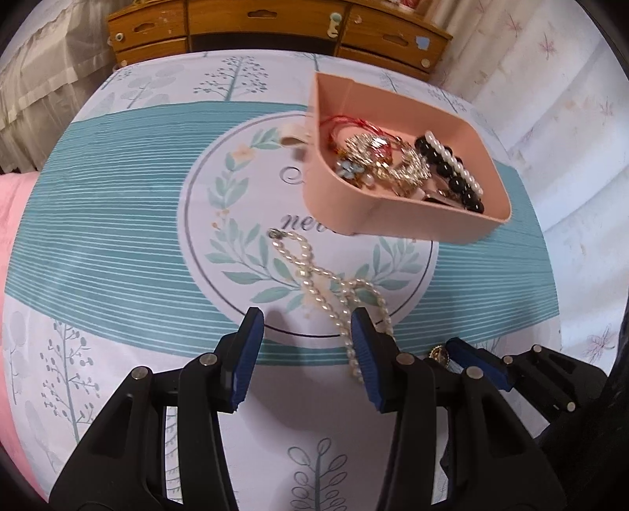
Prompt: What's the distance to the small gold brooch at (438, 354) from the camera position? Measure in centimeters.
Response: 14.0 centimeters

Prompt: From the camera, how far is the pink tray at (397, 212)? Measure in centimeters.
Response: 14.1 centimeters

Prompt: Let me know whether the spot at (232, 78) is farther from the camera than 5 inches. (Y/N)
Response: Y

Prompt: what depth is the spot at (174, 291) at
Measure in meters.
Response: 0.135 meters

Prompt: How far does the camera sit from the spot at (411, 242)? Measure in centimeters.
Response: 17.6 centimeters

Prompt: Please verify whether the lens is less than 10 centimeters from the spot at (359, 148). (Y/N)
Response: N

